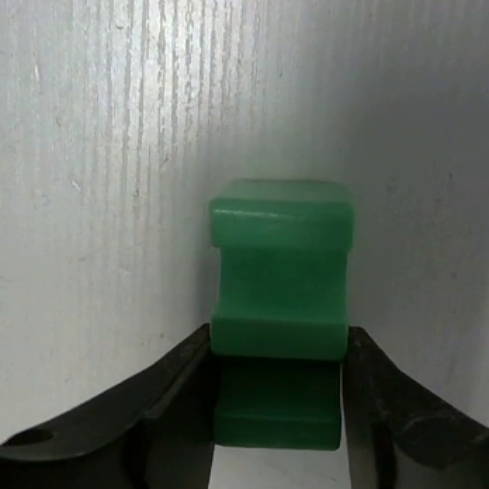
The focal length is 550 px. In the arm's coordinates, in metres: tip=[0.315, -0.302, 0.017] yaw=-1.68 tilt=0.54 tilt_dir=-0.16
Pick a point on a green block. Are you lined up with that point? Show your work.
Green block: at (276, 403)
Where the gripper would land: (281, 338)
Error right in the image ~ -0.001 m
Error up in the image ~ -0.004 m
Image right, in the arm's axes = (cos(yaw), sin(yaw)) = (cos(-1.68), sin(-1.68)) = (-0.109, -0.994)
Image up, in the arm's axes = (-sin(yaw), cos(yaw)) = (0.994, -0.109)
Move = error right * image right + error up * image up = -0.001 * (-0.109, -0.994) + (-0.004) * (0.994, -0.109) = (-0.004, 0.001) m
Goal = tip + move = (0.315, -0.302) + (-0.004, 0.001) = (0.311, -0.301) m
Length of the move = sqrt((-0.004)**2 + 0.001**2) = 0.004 m
Lined up (within 0.02 m)? 0.004 < 0.02, so yes
